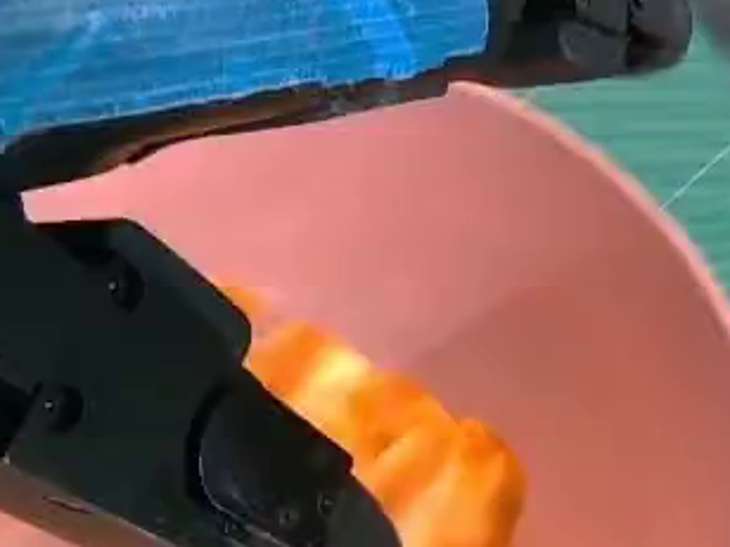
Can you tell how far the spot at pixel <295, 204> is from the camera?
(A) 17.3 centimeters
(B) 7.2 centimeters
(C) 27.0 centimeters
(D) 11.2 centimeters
(C)

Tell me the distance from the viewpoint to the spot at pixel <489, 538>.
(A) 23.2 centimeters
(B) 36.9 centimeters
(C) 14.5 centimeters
(A)

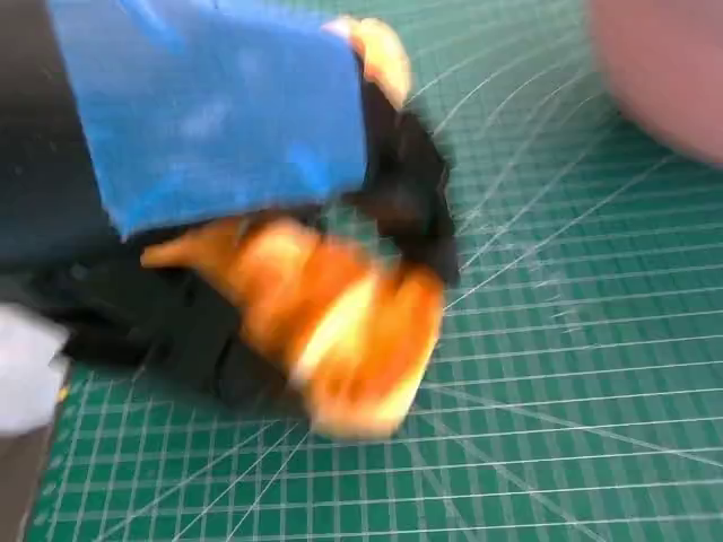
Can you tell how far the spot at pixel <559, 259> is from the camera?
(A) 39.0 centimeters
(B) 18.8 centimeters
(B)

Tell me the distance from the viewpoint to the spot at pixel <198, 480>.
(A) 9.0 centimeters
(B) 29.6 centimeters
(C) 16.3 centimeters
(C)

